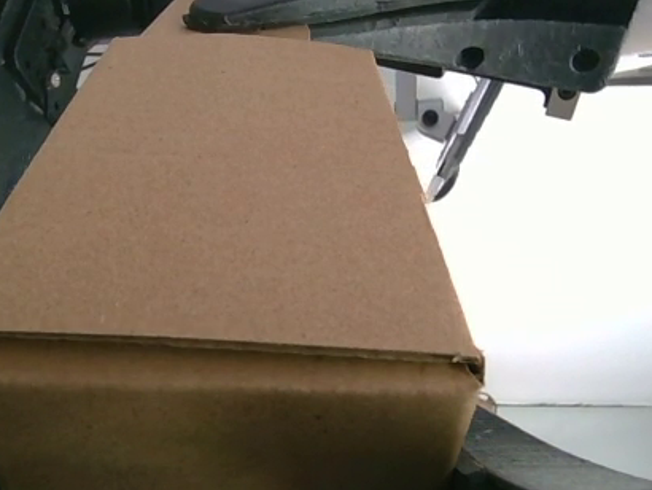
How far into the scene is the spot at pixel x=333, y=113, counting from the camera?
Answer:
roughly 4.5 in
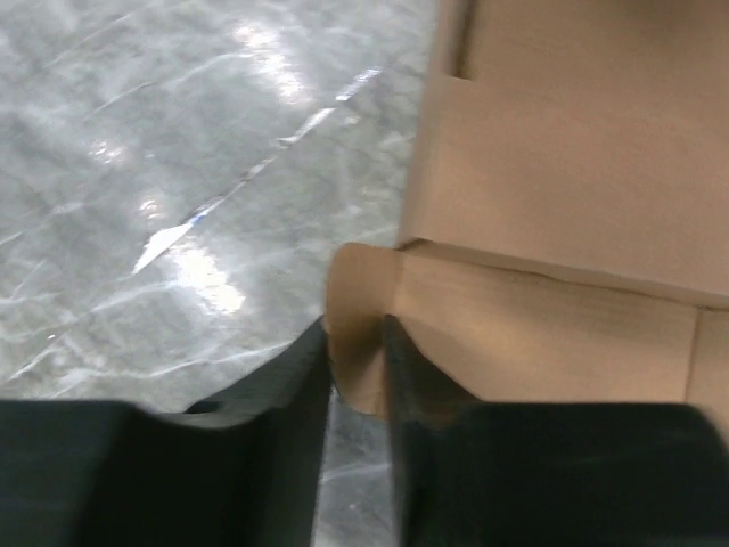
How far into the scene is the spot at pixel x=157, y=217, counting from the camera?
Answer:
roughly 6.1 in
